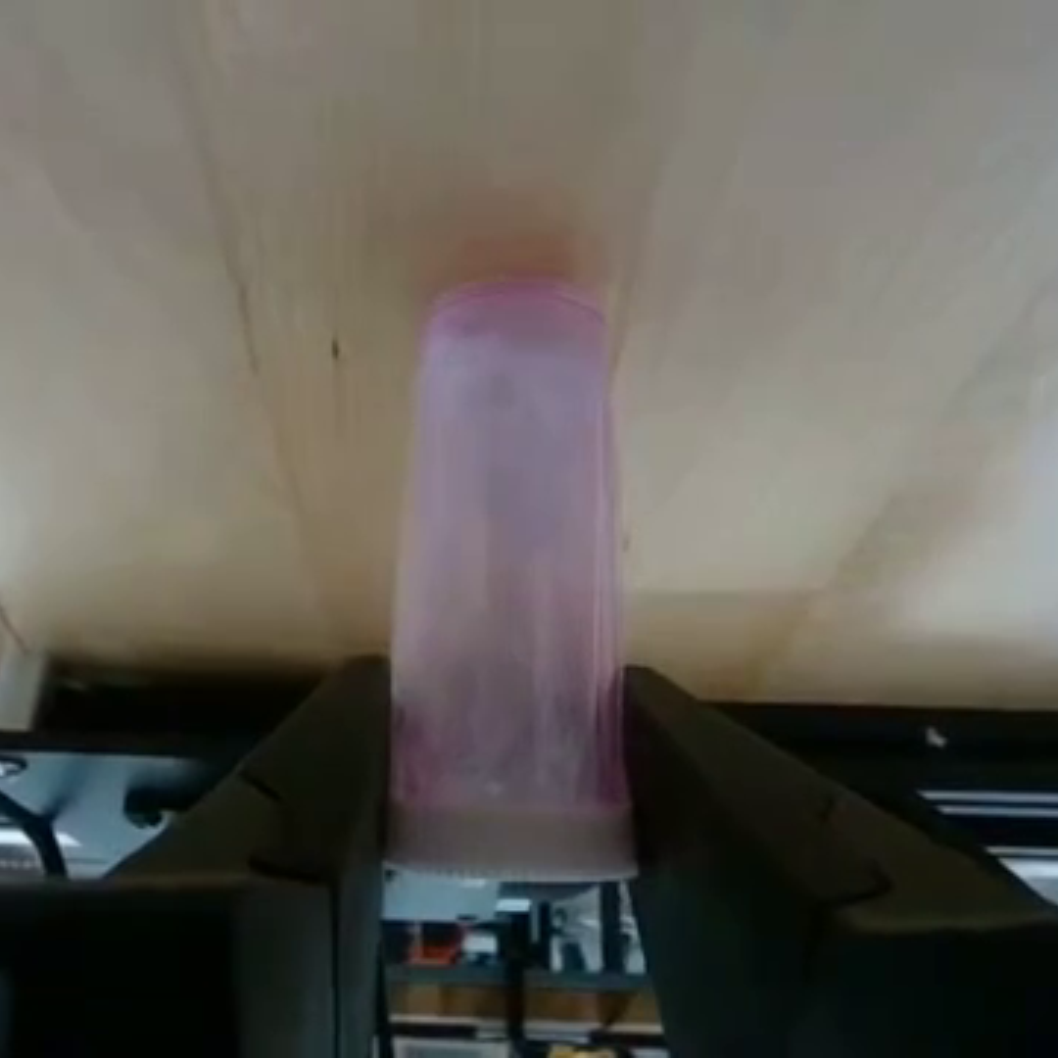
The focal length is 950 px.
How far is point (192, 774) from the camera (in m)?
0.198
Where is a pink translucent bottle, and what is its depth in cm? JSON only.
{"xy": [509, 792], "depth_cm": 8.3}
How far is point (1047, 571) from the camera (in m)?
0.157
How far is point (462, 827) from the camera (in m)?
0.082
